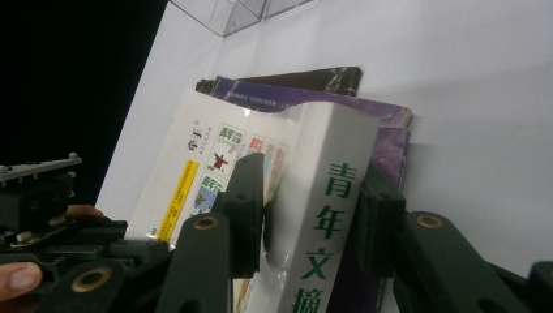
When the point at (311, 179) and the point at (432, 44) are compared by camera distance, the farther is the point at (432, 44).
In this image, the depth of the point at (322, 239) is roughly 0.079 m.
From the viewpoint of this photo, the point at (60, 192) is 0.237 m away.
In terms of distance to the camera, between the point at (429, 115) and the point at (204, 223) the larger belongs to the point at (429, 115).
The distance between the lens and the point at (47, 204) is 0.225 m.
